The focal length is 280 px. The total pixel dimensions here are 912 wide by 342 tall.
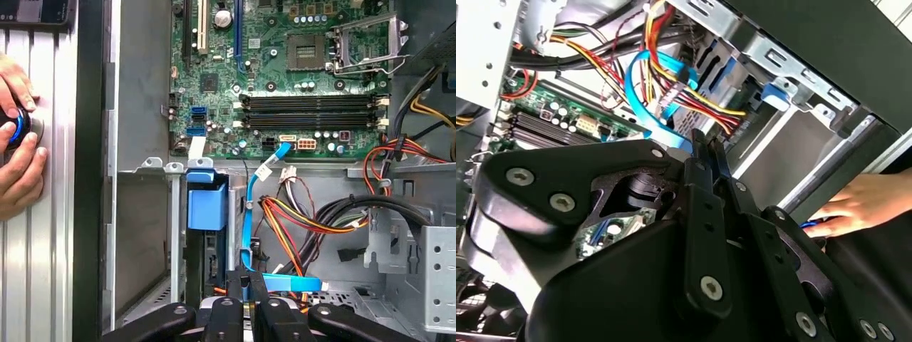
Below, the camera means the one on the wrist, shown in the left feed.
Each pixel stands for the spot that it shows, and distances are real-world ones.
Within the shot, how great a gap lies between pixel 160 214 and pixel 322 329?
253 millimetres

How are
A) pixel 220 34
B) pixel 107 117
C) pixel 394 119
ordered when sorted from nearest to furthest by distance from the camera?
pixel 107 117 → pixel 394 119 → pixel 220 34

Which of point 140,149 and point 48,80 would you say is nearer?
point 140,149

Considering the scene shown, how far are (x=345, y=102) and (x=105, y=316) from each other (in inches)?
11.53

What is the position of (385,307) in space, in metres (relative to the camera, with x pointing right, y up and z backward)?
(0.160, -0.135, -0.283)

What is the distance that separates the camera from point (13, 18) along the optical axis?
1.273ft

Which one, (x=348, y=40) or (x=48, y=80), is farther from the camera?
(x=48, y=80)

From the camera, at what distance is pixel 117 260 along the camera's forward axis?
0.226 meters

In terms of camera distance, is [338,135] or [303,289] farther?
[338,135]

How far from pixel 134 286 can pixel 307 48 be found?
0.303m

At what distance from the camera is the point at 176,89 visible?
1.105 feet

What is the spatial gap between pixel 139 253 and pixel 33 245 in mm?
225

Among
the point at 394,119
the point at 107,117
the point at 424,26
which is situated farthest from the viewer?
the point at 394,119

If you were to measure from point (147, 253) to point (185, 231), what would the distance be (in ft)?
0.365

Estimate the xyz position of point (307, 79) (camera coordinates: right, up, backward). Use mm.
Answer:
(89, 107, -313)

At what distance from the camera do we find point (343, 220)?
30.1 centimetres

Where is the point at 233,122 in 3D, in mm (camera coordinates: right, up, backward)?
(7, 57, -307)

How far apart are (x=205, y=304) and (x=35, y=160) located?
1.208 ft

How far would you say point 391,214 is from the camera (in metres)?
0.258

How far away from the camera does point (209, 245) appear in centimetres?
19.3

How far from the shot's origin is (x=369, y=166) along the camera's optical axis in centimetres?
30.1

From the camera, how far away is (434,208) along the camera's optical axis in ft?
0.694

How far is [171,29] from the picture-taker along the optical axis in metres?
0.344
